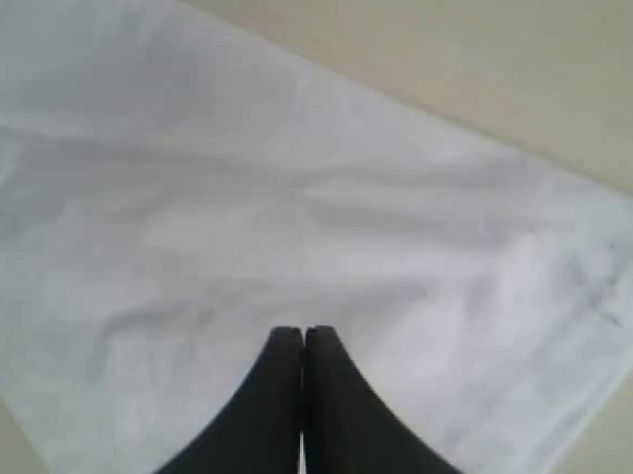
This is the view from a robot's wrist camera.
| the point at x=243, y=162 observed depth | 10.6 inches |
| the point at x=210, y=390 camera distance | 9.4 inches |
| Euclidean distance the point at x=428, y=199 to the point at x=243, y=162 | 3.8 inches |
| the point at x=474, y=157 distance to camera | 8.8 inches |
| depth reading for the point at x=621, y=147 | 8.0 inches |
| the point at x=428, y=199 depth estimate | 8.9 inches |
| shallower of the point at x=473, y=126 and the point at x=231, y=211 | the point at x=473, y=126 |
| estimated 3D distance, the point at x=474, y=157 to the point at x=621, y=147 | 2.0 inches |
